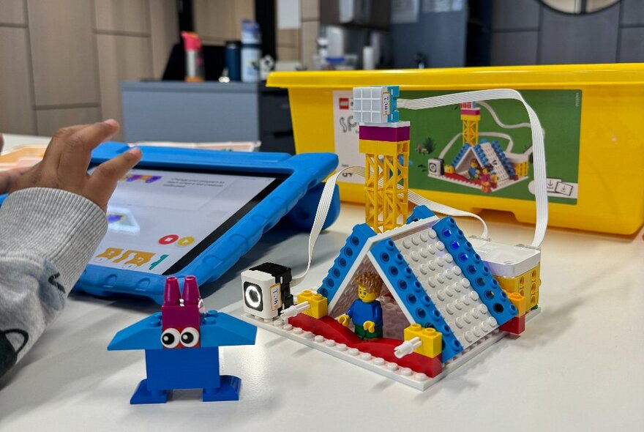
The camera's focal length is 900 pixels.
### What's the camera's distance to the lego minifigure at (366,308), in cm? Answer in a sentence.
The lego minifigure at (366,308) lies at roughly 48 cm from the camera.

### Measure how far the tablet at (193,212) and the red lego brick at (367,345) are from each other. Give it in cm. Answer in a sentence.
The straight-line distance between the tablet at (193,212) and the red lego brick at (367,345) is 19 cm.

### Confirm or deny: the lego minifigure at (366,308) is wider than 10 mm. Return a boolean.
true

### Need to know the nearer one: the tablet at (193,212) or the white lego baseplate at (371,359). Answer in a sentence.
Comparing the tablet at (193,212) and the white lego baseplate at (371,359), the smaller distance from the camera belongs to the white lego baseplate.

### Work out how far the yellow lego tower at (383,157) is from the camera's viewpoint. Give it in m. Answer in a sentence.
From the lens, the yellow lego tower at (383,157) is about 0.52 m away.

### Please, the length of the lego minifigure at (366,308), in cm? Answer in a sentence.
Lengthwise, the lego minifigure at (366,308) comes in at around 4 cm.

